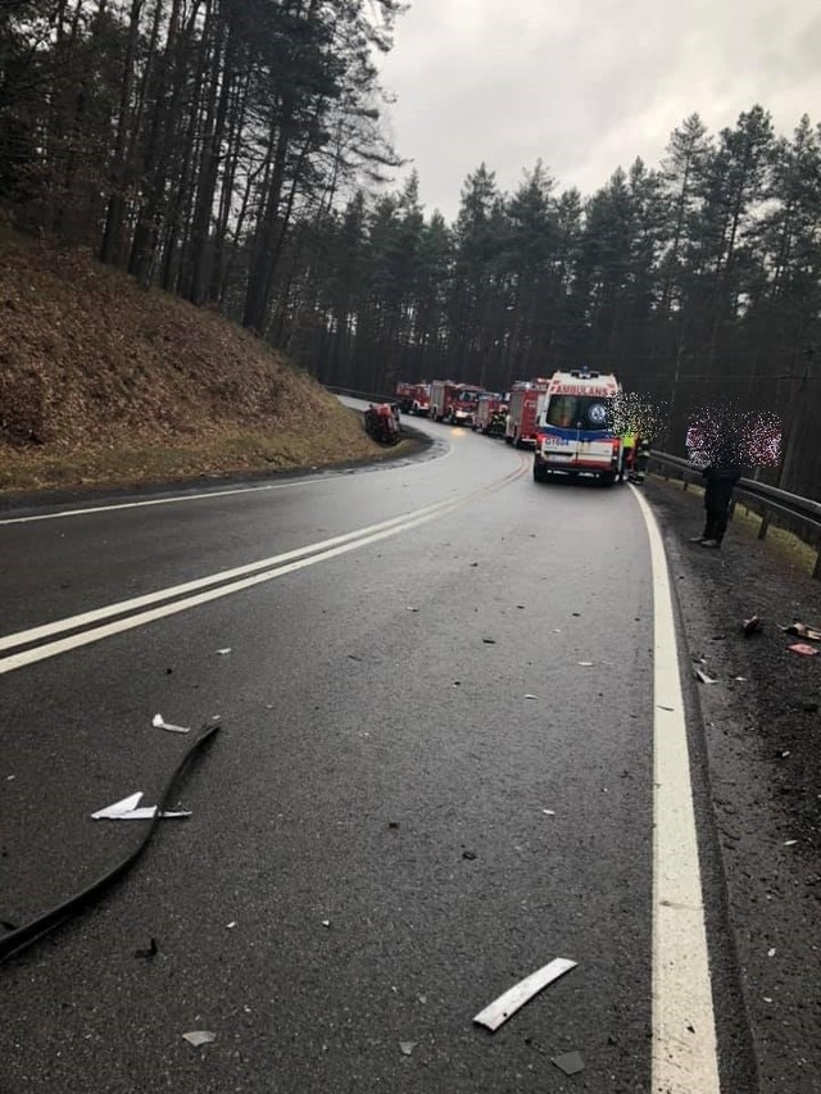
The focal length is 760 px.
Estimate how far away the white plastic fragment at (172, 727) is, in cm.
396.7
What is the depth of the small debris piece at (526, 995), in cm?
231.6
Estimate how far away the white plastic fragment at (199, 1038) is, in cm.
207.4
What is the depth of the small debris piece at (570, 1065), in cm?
208.6
